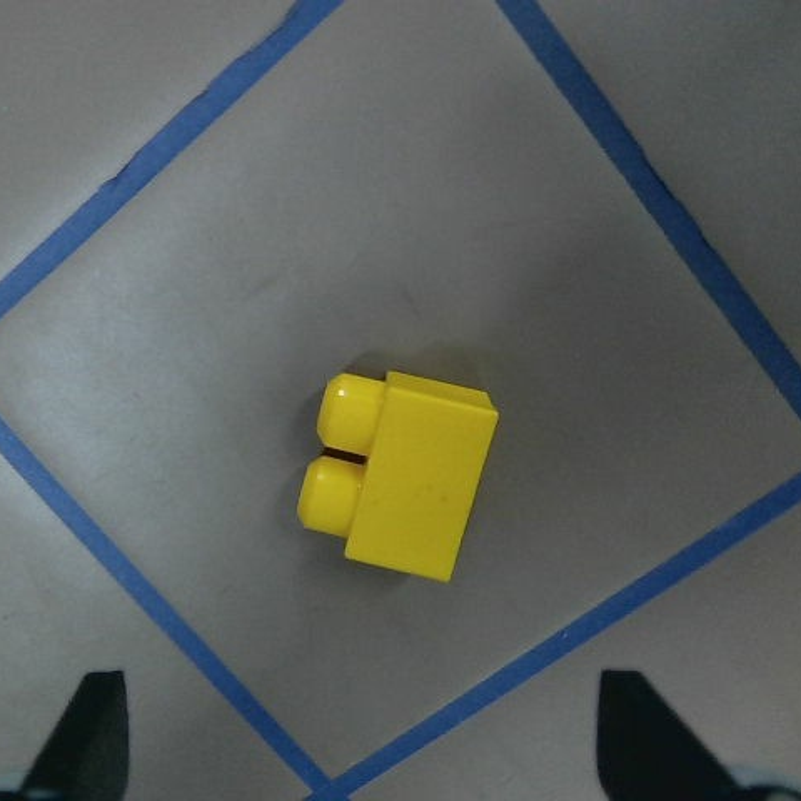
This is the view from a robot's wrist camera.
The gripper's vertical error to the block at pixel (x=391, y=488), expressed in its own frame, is 1.8 centimetres up.
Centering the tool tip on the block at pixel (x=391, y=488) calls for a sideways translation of 1.5 centimetres to the right.
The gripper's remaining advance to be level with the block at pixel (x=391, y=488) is 10.3 centimetres.
